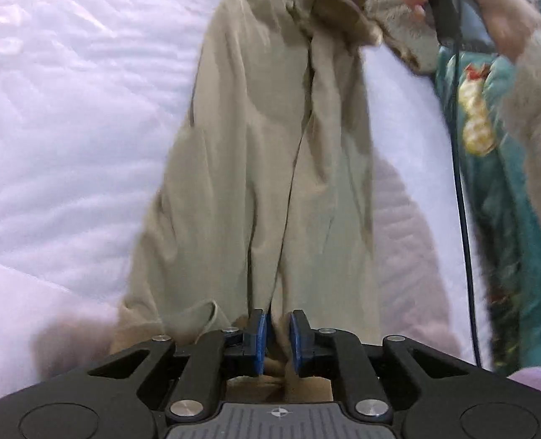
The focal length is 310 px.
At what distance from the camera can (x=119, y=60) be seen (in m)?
0.19

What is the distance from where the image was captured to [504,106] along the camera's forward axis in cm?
44.9

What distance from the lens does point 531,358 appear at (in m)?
0.34

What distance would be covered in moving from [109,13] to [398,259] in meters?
0.36

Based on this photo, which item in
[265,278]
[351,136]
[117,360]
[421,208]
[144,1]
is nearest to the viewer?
[117,360]

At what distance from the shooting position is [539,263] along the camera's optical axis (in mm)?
362

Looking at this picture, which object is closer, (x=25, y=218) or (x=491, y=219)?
(x=25, y=218)

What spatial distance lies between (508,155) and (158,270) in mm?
575

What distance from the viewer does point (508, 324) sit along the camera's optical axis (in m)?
0.41

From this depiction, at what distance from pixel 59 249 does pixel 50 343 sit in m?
0.05

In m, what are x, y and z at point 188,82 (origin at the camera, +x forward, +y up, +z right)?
(0.217, 0.104, -0.062)

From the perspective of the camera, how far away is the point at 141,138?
179mm

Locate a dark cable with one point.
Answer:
[459,187]

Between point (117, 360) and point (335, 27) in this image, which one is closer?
point (117, 360)

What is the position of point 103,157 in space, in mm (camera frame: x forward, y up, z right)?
(160, 37, -95)

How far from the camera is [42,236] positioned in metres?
0.13

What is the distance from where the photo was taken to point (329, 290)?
21.7 centimetres

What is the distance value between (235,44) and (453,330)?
0.42 meters

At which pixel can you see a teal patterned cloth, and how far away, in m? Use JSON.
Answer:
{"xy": [511, 186], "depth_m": 0.423}
